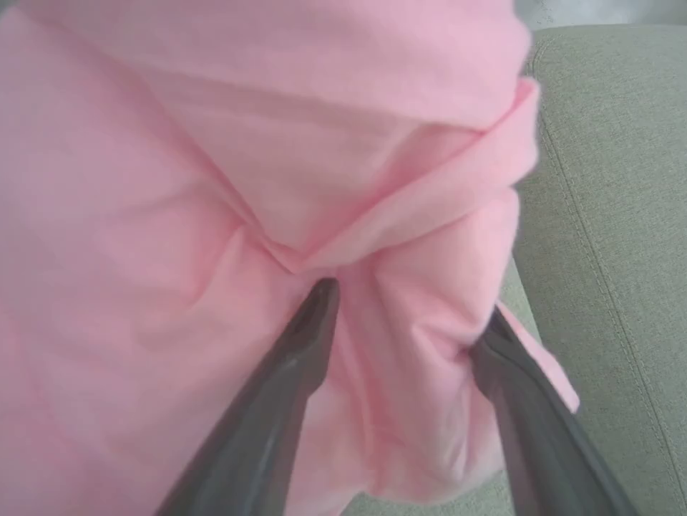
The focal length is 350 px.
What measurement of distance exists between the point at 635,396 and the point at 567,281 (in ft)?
0.353

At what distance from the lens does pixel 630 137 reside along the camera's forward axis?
0.986ft

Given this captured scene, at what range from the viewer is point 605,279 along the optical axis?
28.5 cm

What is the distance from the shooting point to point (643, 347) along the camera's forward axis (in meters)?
0.268

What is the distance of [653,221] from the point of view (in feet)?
0.937

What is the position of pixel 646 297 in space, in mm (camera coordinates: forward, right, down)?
(275, 263, 35)

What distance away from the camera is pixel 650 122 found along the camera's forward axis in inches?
11.97

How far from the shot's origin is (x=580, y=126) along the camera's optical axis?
0.305m

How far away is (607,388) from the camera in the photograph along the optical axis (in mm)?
266

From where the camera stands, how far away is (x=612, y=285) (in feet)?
0.927

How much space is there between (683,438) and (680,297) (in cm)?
11.7

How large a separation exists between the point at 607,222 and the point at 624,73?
6.23 inches

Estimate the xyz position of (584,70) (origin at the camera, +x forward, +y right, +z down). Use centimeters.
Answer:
(30.5, 22.8, -17.8)
